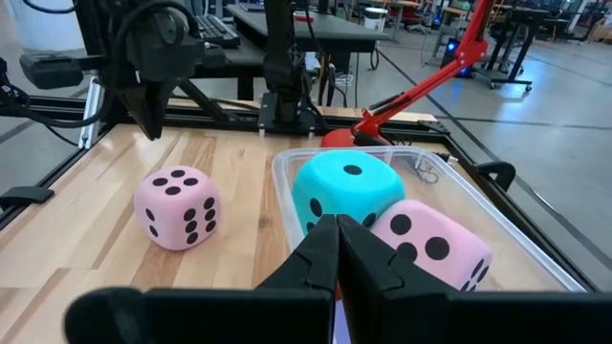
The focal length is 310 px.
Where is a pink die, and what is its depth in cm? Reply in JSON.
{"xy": [177, 200], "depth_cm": 35.3}
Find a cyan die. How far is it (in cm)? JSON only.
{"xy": [347, 184], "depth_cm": 26.2}
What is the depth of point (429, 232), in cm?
23.3
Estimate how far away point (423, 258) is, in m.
0.229
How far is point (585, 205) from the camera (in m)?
2.081
